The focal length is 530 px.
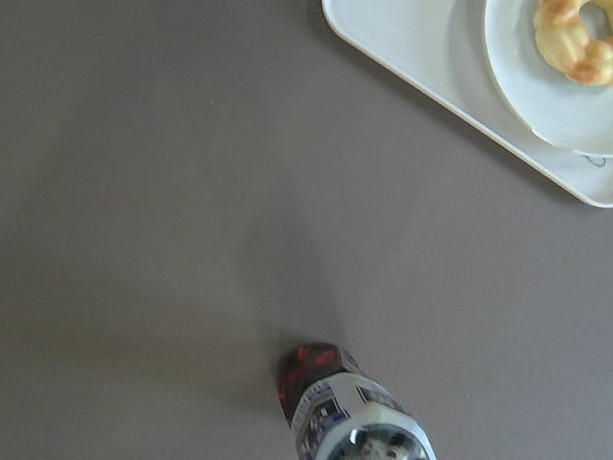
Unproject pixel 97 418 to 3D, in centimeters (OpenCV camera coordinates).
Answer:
(-15.3, 13.9, 38.6)

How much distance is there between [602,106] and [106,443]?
478 millimetres

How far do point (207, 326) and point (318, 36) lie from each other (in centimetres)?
24.4

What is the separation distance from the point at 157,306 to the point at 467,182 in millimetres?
264

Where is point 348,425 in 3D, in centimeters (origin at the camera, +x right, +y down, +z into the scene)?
(2.0, 9.2, 24.8)

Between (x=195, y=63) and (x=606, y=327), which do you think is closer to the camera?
(x=195, y=63)

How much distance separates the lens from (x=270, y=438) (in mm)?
403

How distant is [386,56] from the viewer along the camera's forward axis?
421mm

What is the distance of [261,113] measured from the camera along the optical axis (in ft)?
1.34

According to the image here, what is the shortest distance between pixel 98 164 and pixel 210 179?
83 millimetres

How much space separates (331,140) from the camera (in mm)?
416

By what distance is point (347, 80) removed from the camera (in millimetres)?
419

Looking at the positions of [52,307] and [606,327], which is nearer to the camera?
[52,307]

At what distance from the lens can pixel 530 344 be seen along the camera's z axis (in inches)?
17.05

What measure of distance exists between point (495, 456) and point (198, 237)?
0.29m

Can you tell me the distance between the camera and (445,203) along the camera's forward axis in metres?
0.43

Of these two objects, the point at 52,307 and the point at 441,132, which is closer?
the point at 52,307

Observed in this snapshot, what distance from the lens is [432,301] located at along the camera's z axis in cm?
42.3

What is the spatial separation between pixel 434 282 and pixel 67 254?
28.3 centimetres

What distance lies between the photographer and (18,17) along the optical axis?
38.6 cm

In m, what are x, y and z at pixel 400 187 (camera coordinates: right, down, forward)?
(0.075, -0.034, 0.422)
